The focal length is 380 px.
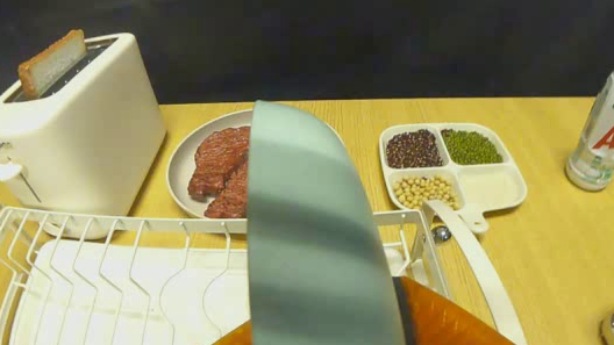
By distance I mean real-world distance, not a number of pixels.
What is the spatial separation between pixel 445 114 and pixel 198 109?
0.382 meters

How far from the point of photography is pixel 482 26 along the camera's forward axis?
23.46 inches

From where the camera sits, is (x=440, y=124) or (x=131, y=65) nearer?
(x=131, y=65)

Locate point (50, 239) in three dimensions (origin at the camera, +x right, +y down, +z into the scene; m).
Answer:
(-0.292, 0.094, 0.352)

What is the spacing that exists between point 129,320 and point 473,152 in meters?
0.429

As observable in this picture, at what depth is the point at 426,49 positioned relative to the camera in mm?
628

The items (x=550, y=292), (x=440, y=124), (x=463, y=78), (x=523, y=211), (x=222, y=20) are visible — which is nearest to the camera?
(x=550, y=292)

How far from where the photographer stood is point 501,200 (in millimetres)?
374

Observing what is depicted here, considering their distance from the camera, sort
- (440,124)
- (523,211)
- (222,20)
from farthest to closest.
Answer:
(222,20)
(440,124)
(523,211)

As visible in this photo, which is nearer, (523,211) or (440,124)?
(523,211)

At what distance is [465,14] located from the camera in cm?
58.1

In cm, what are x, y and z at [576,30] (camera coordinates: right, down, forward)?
(54.2, -32.4, 58.1)

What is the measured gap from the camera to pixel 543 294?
28.7 centimetres

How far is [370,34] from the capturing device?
604 millimetres

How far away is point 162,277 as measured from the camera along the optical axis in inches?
12.62

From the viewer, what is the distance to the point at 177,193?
398 mm

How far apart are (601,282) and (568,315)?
62 mm

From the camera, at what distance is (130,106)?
0.404 m

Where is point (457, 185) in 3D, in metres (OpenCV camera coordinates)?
(0.161, 0.018, 0.389)

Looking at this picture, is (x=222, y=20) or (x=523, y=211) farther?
(x=222, y=20)

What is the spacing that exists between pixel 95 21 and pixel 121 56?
10.90 inches

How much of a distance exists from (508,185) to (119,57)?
47.0 centimetres

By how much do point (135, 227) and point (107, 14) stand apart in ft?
1.544
